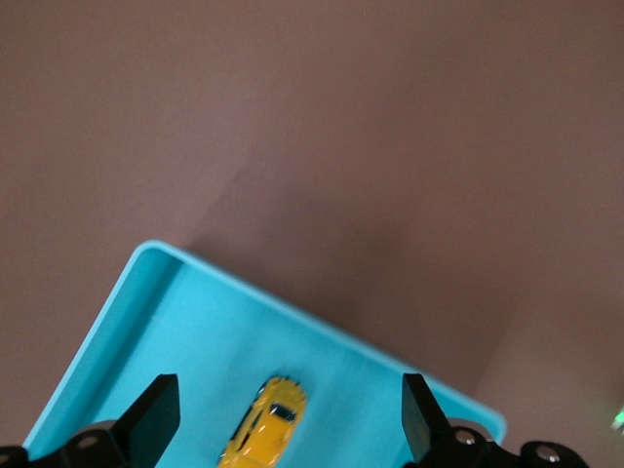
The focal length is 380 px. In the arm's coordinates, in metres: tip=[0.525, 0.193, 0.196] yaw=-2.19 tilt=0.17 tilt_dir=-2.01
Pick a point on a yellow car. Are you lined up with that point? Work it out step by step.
Yellow car: at (256, 446)
Where the gripper would land: (270, 291)
Gap right in the picture ≈ -0.017 m
Gap up in the picture ≈ -0.124 m
Picture right, in the arm's axes = (cos(yaw), sin(yaw)) = (cos(-2.19), sin(-2.19)) = (-0.580, -0.814)
Picture up, in the arm's axes = (-sin(yaw), cos(yaw)) = (0.814, -0.580)
Move = gap right · picture right + gap up · picture up = -0.017 · (-0.580, -0.814) + (-0.124) · (0.814, -0.580) = (-0.091, 0.086) m
New position = tip + move = (0.525, 0.193) + (-0.091, 0.086) = (0.434, 0.279) m
Length of the move = √((-0.091)² + 0.086²) = 0.125 m
Lined up (within 0.02 m)? 0.125 ≥ 0.02, so no
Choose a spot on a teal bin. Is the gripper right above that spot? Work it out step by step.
Teal bin: at (176, 316)
Where the gripper would land: (270, 291)
Gap right in the picture ≈ -0.086 m
Gap up in the picture ≈ -0.019 m
Picture right, in the arm's axes = (cos(yaw), sin(yaw)) = (cos(-2.19), sin(-2.19)) = (-0.580, -0.814)
Picture up, in the arm's axes = (-sin(yaw), cos(yaw)) = (0.814, -0.580)
Move = gap right · picture right + gap up · picture up = -0.086 · (-0.580, -0.814) + (-0.019) · (0.814, -0.580) = (0.034, 0.081) m
New position = tip + move = (0.525, 0.193) + (0.034, 0.081) = (0.559, 0.274) m
Length of the move = √(0.034² + 0.081²) = 0.088 m
Lined up (within 0.02 m)? 0.088 ≥ 0.02, so no
